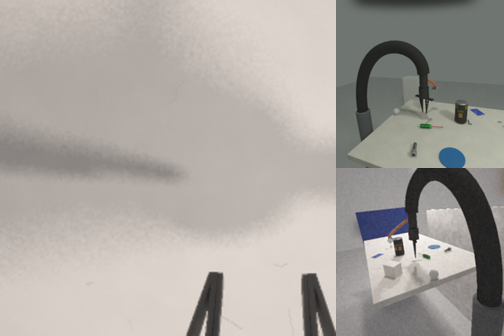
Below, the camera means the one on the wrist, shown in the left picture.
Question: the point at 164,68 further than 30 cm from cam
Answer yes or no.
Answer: No

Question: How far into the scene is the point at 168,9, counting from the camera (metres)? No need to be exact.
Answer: Roughly 0.15 m from the viewpoint.

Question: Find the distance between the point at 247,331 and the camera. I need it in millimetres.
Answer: I'd estimate 217 mm.

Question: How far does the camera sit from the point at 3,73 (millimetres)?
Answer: Roughly 169 mm.

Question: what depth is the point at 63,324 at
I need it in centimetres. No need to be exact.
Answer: It's about 23 cm away.

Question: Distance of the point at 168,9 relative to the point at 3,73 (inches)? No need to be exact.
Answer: Roughly 2 in in a straight line.

